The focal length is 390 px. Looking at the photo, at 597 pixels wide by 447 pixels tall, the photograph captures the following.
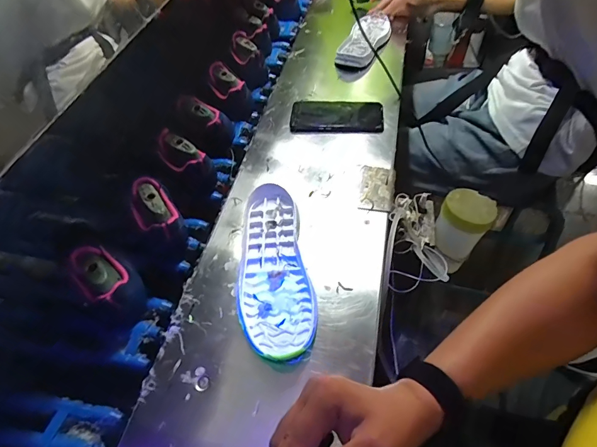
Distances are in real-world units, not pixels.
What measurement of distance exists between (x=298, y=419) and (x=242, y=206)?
34.2cm

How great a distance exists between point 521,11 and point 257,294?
2.072 ft

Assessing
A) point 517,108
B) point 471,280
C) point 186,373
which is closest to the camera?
point 186,373

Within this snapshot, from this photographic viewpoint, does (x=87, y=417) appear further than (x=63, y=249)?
No

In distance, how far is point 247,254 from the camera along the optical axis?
0.507 metres

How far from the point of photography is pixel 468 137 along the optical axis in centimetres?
78.5

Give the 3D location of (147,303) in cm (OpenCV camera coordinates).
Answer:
(-20.3, 10.7, 52.1)

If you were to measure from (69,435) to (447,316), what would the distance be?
1044mm

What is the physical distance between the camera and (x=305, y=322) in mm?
445

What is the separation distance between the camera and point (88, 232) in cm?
62.6

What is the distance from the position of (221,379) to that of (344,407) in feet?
0.613

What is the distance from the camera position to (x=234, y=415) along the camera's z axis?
40.1cm

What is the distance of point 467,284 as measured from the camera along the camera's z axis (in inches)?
42.06

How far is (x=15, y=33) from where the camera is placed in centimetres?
78.8

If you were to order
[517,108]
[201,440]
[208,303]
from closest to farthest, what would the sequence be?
[201,440] < [208,303] < [517,108]

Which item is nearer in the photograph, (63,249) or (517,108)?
(63,249)

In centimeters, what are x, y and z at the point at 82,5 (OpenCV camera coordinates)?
(-45.9, -46.3, 82.9)

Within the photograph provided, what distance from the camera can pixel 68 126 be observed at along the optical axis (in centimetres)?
75.4

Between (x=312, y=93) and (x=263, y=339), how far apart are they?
48.2 cm

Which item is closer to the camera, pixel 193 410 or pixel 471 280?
pixel 193 410

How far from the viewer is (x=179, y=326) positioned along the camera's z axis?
0.467 meters

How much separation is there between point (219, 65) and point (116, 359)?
53.0 centimetres

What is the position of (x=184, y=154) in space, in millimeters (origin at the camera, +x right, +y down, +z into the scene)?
(-175, -106, 596)
